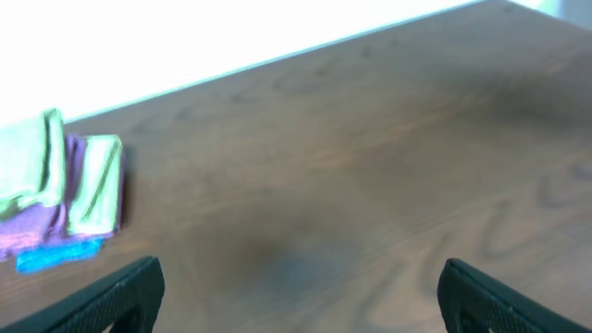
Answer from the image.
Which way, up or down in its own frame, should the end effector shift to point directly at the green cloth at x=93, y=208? down
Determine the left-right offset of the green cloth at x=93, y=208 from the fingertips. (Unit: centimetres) 26.6 cm to the left
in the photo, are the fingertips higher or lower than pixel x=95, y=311 higher
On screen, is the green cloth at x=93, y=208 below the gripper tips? no
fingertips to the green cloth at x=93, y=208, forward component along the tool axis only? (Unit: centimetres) 25.3 cm
